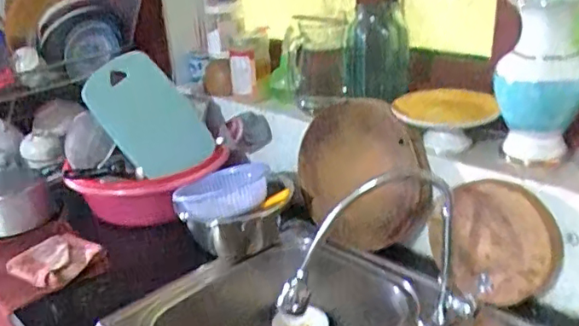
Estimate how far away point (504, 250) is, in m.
0.878
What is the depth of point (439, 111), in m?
0.936
